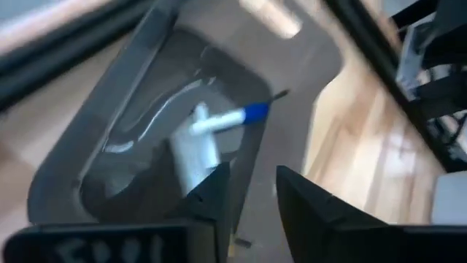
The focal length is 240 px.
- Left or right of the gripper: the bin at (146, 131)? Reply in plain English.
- With the gripper as reference, the bin at (146, 131) sits to the left.
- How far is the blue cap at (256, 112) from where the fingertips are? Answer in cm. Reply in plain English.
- The distance from the fingertips to the blue cap at (256, 112) is 12.9 cm.
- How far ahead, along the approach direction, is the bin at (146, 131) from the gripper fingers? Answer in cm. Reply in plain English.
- In the gripper's forward direction, the gap from the tips to the bin at (146, 131) measures 7.2 cm.
